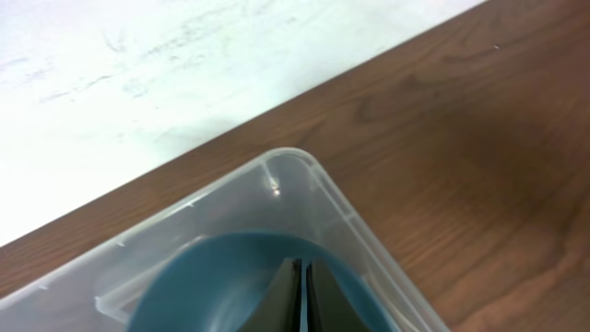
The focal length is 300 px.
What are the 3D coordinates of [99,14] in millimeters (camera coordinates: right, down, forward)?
(-173, -133, 258)

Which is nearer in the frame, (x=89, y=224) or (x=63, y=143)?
(x=63, y=143)

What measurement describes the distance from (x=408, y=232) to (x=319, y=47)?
25.7 centimetres

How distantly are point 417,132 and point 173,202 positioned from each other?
0.312 meters

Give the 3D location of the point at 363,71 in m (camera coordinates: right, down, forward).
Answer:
(0.098, -0.142, 0.446)

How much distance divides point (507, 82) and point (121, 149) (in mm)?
502

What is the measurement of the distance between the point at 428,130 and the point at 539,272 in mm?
182

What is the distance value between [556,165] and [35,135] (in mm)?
547

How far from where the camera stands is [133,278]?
213 mm

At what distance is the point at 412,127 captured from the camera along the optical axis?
1.229 feet

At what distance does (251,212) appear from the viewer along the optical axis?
240mm

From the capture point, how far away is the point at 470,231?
0.960 feet

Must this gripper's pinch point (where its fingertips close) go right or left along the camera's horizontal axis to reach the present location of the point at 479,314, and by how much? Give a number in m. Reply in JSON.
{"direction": "right", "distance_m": 0.156}

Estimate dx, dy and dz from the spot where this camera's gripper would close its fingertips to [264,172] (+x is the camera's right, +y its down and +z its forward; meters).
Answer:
(-0.023, -0.029, 0.123)

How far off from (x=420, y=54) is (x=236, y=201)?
0.375 metres

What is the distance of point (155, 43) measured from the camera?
29.7cm

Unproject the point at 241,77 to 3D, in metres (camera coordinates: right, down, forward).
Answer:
(-0.069, -0.110, 0.373)

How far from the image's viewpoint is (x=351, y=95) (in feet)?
1.387

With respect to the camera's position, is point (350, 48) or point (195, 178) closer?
point (195, 178)

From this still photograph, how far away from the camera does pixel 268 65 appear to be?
14.89 inches

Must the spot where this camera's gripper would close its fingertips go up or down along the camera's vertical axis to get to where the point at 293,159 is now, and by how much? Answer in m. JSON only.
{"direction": "up", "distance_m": 0.039}

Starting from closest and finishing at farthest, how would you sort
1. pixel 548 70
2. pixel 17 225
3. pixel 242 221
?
pixel 242 221 → pixel 17 225 → pixel 548 70

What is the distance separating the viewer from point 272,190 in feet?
0.760

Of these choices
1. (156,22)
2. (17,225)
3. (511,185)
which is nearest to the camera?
(156,22)

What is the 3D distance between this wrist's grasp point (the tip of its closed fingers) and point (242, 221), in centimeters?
15.3

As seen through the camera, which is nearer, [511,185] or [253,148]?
[511,185]

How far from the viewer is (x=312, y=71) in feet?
1.378
